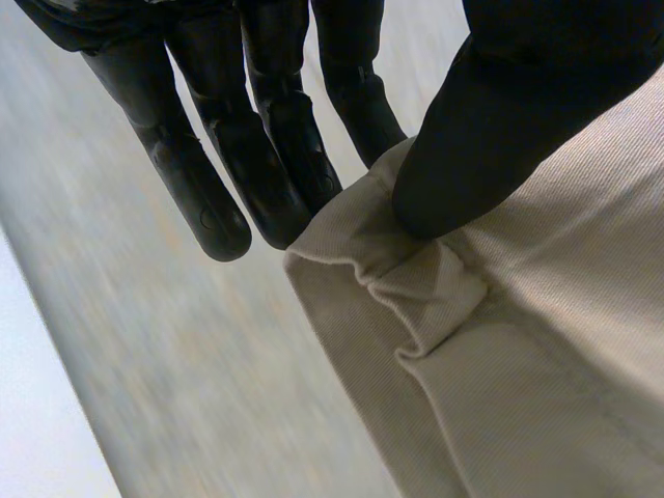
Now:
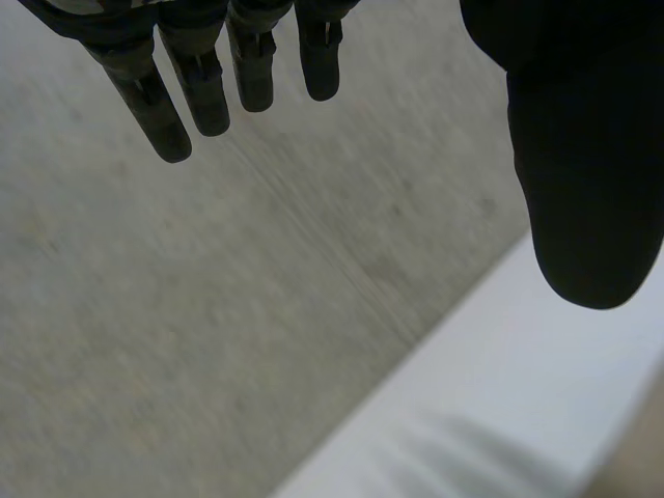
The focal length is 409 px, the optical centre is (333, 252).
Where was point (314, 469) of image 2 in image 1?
out of view
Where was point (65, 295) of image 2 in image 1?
[288, 358]
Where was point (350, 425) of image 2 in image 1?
out of view
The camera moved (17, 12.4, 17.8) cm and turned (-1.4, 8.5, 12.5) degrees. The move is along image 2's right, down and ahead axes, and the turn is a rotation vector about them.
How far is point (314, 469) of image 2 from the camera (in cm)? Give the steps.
In image 1: out of view, so can't triangulate
Depth by eye ≈ 43.5 cm
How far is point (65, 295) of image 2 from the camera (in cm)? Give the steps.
In image 1: (288, 358)
Lens distortion: small
With the camera's turn undone = (288, 358) rotated by (1.4, -8.5, -12.5) degrees = (250, 364)
Disparity in x = 250 - 65 = 185 px
Pixels from centre = 250 - 333 = -83 px
Depth = (focal length × move right - pixels from centre × move ahead) / disparity = (409 × 17 - (-83) × 17.8) / 185 = (6953 - (-1477.4)) / 185 = 8430.4 / 185 = 45.6 cm
